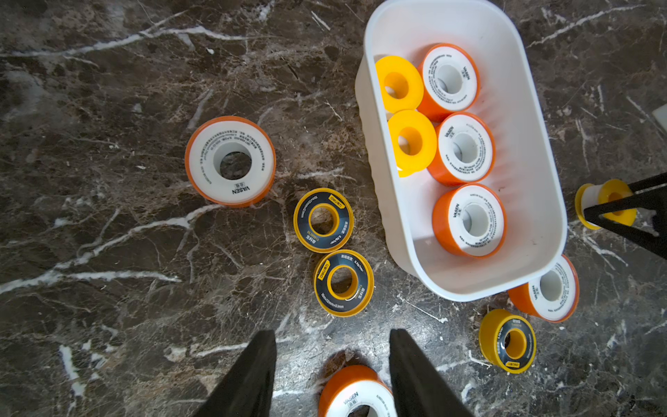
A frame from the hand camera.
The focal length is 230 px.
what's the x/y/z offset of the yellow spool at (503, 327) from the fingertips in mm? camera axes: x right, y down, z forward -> 179, 66, 147
